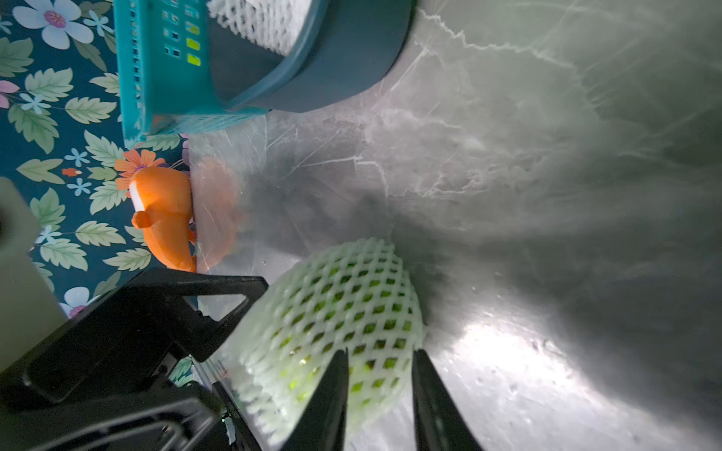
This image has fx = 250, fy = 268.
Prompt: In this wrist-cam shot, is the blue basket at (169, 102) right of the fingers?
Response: no

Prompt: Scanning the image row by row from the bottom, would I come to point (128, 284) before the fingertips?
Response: No.

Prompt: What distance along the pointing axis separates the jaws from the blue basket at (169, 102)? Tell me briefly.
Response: 135 mm.

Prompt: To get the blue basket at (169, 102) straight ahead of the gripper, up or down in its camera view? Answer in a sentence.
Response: Head up to aim at the blue basket at (169, 102).

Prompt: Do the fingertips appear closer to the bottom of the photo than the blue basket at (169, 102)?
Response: Yes.

